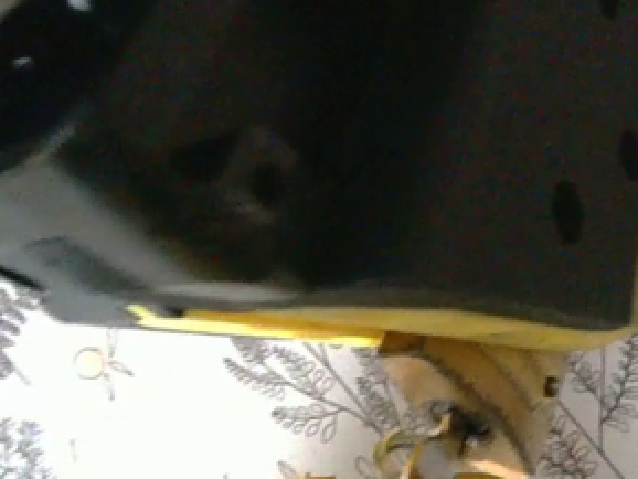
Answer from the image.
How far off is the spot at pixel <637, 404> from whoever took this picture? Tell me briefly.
169 mm or so.
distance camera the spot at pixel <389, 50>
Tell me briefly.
About 57 mm from the camera.
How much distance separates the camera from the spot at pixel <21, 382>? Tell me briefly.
That's 192 mm.
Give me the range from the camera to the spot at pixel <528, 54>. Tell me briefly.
That's 60 mm.
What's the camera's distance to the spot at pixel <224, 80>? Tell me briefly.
It's 43 mm away.
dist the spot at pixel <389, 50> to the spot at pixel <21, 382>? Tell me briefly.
Roughly 166 mm.
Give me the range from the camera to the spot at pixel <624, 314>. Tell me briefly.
Its depth is about 69 mm.
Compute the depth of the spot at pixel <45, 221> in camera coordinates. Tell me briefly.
44 mm.
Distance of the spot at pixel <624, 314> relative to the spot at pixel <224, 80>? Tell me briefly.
I get 48 mm.
